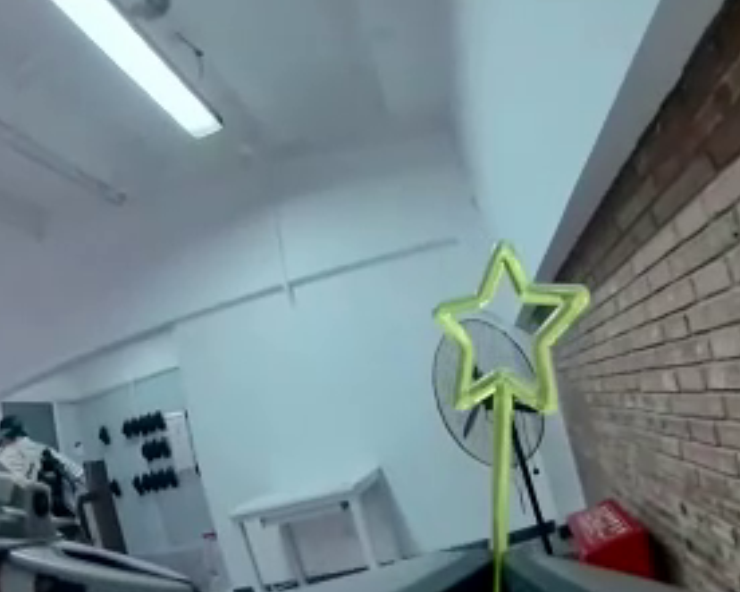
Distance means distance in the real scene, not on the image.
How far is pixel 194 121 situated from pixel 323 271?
48.81 inches

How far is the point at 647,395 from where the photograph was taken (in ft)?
2.83

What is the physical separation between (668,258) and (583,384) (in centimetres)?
101.8

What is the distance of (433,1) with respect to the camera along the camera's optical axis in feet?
6.62

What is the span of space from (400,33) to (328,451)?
103.67 inches

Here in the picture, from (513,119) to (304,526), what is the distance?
2.71 metres

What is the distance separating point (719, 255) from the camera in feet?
1.61

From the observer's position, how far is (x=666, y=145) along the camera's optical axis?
593mm

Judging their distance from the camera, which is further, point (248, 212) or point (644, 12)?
point (248, 212)

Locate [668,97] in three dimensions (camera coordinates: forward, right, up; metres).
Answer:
(0.546, 0.479, 0.368)

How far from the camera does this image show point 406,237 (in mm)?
2837

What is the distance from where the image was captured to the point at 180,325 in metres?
3.20

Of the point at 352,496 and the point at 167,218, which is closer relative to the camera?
the point at 352,496

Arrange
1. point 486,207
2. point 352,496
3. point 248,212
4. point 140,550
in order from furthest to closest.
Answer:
point 140,550, point 248,212, point 486,207, point 352,496

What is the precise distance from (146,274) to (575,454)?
3.50 meters

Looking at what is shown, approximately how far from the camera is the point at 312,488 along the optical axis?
2.36 meters

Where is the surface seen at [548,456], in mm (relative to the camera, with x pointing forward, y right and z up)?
(2181, 1064, -992)

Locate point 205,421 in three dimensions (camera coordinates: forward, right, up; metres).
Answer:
(2.965, -1.248, -0.883)

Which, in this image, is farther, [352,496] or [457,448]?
[457,448]

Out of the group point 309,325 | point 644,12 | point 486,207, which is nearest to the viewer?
point 644,12

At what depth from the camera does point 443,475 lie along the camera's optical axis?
7.934ft

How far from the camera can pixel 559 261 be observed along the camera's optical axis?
128.4 centimetres

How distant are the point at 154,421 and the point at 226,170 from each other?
366.3 centimetres
